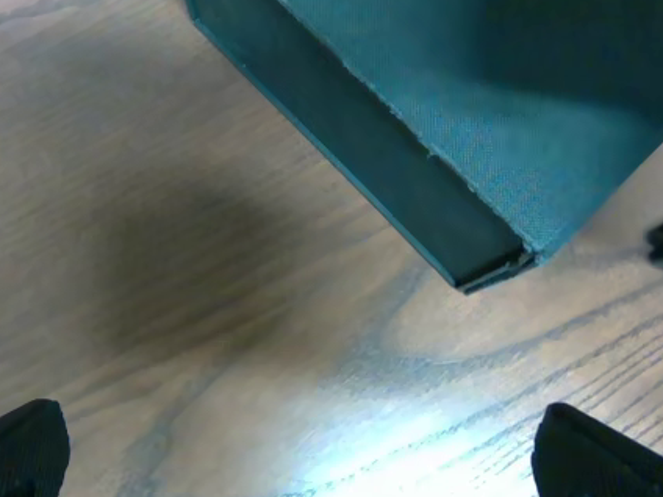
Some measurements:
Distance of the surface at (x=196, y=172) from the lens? ~23.0 cm
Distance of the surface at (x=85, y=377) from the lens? ~20.7 cm
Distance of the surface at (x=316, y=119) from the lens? ~21.0 cm
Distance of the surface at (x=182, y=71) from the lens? ~24.0 cm
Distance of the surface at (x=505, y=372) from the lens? ~22.1 cm
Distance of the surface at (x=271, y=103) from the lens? ~23.9 cm
